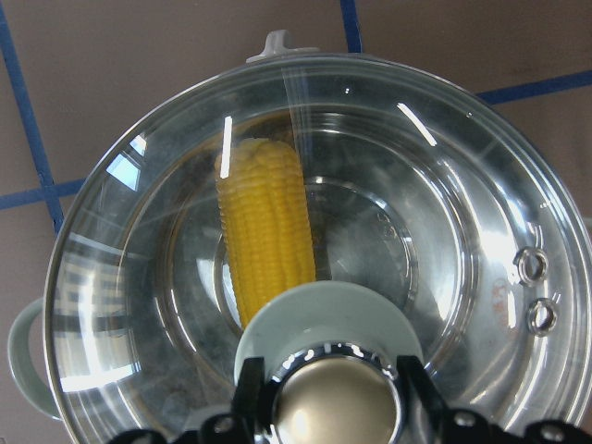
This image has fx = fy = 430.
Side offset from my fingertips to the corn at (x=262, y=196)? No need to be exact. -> 3 cm to the left.
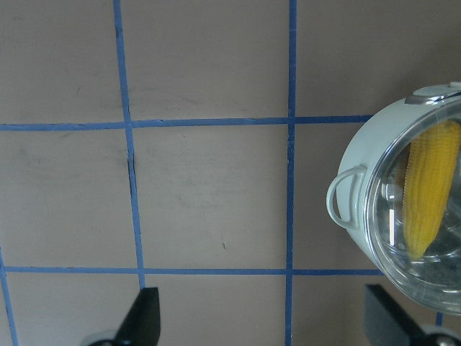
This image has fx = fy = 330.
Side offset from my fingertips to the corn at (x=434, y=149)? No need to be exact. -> 22 cm to the right.
